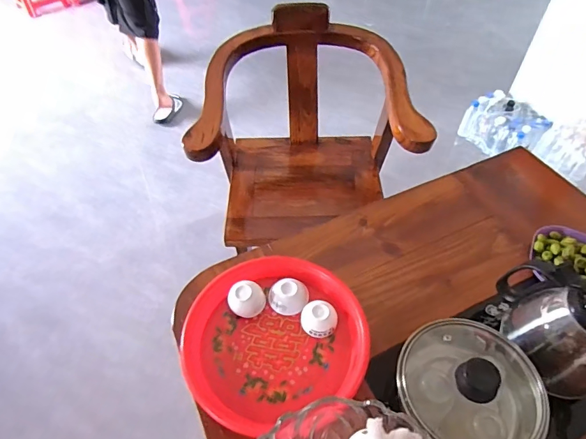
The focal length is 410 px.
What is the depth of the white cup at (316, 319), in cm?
59.6
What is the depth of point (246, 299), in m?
0.60
